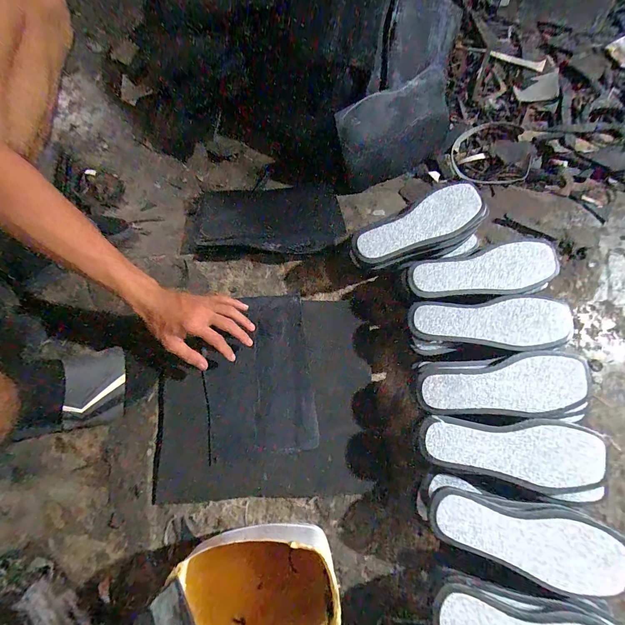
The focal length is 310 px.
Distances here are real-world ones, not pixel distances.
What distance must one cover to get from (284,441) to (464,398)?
28.2cm

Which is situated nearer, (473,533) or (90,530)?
(473,533)

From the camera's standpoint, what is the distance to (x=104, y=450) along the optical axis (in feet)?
1.590

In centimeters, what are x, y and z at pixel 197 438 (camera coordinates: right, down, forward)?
(-18.7, 20.4, 50.5)

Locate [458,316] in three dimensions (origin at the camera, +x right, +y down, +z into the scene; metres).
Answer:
(0.225, 0.005, 0.478)

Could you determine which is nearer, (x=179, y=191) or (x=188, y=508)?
(x=188, y=508)

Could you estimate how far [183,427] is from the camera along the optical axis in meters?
0.506

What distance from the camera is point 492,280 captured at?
49.3 centimetres

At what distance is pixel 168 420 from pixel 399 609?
41.6cm

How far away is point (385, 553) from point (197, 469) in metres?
0.303

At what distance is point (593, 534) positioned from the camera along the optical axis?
378 mm

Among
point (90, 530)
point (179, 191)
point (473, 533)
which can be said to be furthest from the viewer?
point (179, 191)

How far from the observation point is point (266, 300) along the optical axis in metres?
0.557

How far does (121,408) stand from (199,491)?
0.179 meters

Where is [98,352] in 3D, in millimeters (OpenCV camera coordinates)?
(-327, 61, 476)

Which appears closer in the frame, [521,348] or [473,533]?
[473,533]

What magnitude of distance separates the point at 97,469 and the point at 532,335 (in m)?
0.689

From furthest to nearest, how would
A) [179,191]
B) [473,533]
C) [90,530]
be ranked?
[179,191]
[90,530]
[473,533]

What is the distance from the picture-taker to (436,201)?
0.529 meters

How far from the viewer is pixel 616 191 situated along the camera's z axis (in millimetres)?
669

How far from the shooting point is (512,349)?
0.458 metres

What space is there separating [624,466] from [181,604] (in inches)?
25.73

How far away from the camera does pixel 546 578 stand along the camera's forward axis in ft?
1.204
